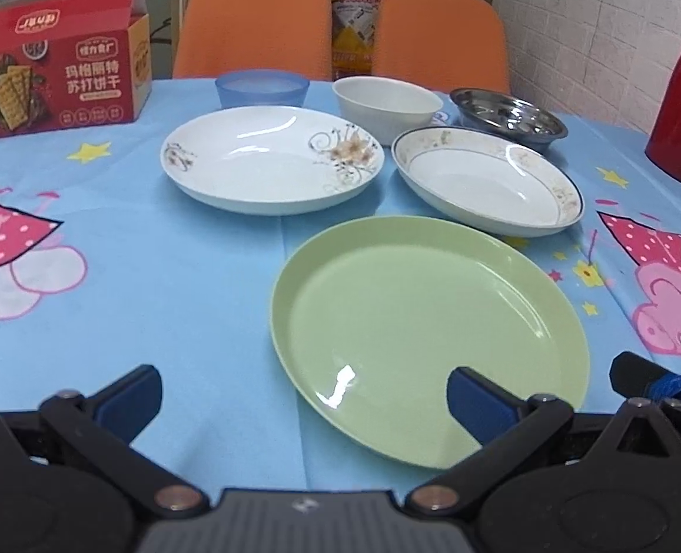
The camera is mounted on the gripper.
1. What's the depth to the gold-rimmed plate at x=487, y=180?
A. 39.4 cm B. 20.8 cm
A
2. Let me check the distance from the green plate at x=425, y=330 to point x=423, y=372.
A. 2.9 cm B. 0.6 cm C. 6.4 cm D. 1.3 cm
A
3. Identify the one closer to the camera: the red cracker box at x=54, y=66 or the blue cartoon-pig tablecloth at x=178, y=272.
A. the blue cartoon-pig tablecloth B. the red cracker box
A
4. How far away does the green plate at x=425, y=330 sit from the point where this was shot?
A. 12.1 cm B. 49.3 cm C. 24.4 cm
C
5. I'm wondering how far the floral plate at x=272, y=160 is from the red cracker box at x=54, y=66.
A. 12.7 cm B. 27.1 cm
B
